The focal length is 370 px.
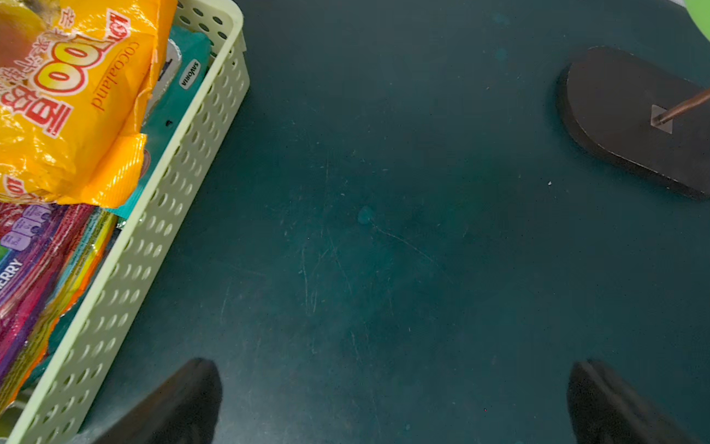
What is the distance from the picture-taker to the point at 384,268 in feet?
1.05

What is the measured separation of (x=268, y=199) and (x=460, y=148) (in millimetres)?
185

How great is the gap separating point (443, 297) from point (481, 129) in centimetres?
16.0

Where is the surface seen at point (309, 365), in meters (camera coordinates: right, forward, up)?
(-0.032, 0.301, -0.100)

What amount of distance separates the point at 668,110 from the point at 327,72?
359 mm

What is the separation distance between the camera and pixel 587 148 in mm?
356

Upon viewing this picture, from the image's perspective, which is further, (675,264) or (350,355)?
(675,264)

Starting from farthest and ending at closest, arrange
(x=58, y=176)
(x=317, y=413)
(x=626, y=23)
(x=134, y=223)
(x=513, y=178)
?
(x=626, y=23), (x=513, y=178), (x=317, y=413), (x=134, y=223), (x=58, y=176)

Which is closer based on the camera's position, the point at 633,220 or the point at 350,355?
the point at 350,355

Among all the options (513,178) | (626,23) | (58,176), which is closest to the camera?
(58,176)

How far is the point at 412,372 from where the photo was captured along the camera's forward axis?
0.31m

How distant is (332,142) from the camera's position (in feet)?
1.10

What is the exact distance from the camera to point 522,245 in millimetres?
339

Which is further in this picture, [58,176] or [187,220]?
[187,220]

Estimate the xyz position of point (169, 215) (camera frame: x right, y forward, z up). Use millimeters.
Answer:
(-129, 273, 6)

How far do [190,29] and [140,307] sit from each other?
19.9cm

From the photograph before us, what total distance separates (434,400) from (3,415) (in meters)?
0.28

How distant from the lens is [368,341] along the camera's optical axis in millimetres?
308

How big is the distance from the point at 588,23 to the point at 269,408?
50.1 cm

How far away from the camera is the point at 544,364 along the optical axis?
1.057 feet

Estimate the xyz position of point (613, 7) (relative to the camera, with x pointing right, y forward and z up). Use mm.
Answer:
(325, 407, 250)

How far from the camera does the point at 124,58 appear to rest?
0.21 meters

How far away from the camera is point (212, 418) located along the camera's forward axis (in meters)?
0.10
